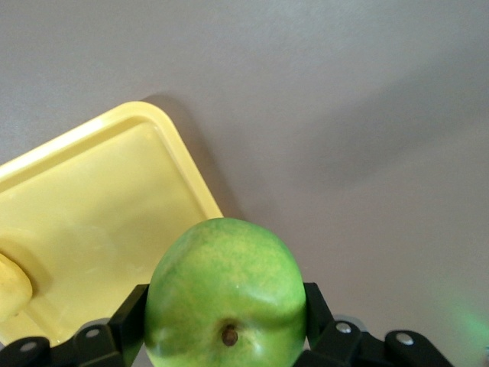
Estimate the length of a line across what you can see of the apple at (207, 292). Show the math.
True span ~ 7.2 cm
Opposite edges: (148, 292), (304, 292)
Apparent span = 304 - 148 = 156 px
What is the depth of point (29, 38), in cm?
28.4
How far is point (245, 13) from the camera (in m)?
0.29
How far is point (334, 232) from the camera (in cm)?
37.7
